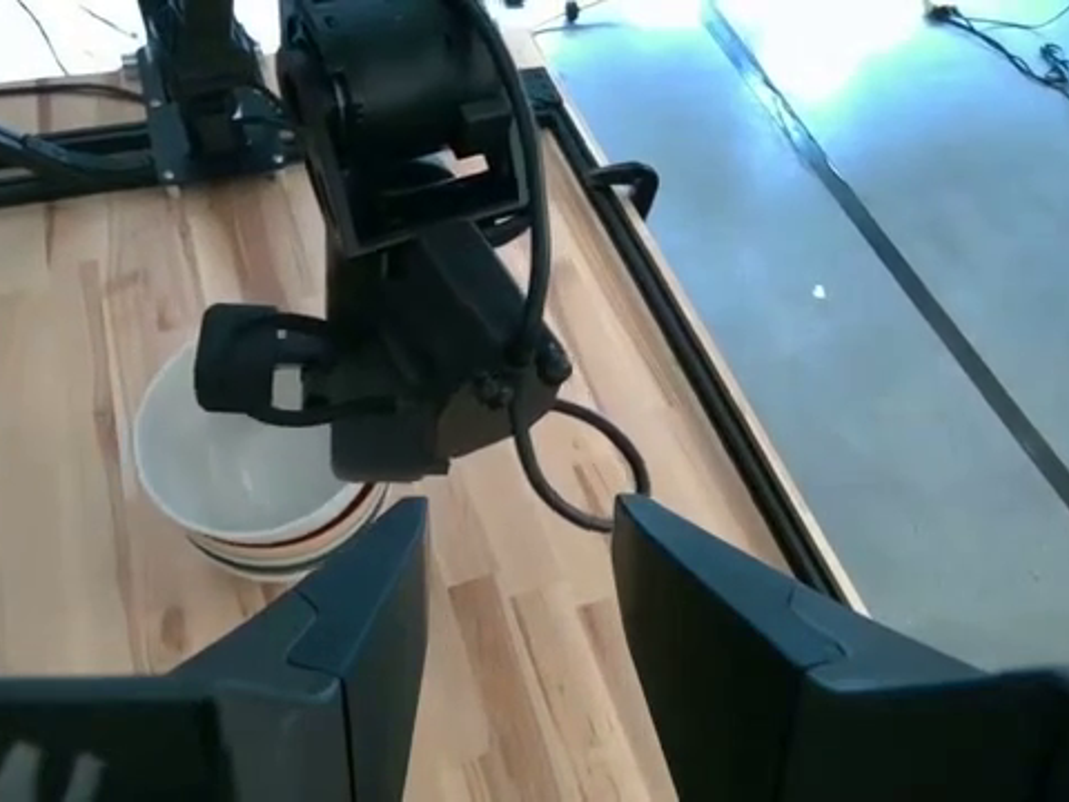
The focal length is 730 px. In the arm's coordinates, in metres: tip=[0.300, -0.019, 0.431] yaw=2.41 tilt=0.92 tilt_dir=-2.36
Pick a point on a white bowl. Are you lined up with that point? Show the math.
White bowl: at (241, 482)
Where the gripper would land, going straight down: (423, 780)
Offset right in the picture: about -0.134 m
Offset up in the picture: about 0.173 m
Picture right, in the arm's axes = (cos(yaw), sin(yaw)) = (cos(2.41), sin(2.41)) = (-0.744, 0.668)
Picture up, in the arm's axes = (-sin(yaw), cos(yaw)) = (-0.668, -0.744)
Move = offset right * picture right + offset up * picture up = -0.134 * (-0.744, 0.668) + 0.173 * (-0.668, -0.744) = (-0.016, -0.218) m
Target = tip + move = (0.300, -0.019) + (-0.016, -0.218) = (0.284, -0.237) m
Distance to move = sqrt((-0.016)^2 + (-0.218)^2) = 0.219 m
Lined up (within 0.02 m)? 0.219 >= 0.02, so no
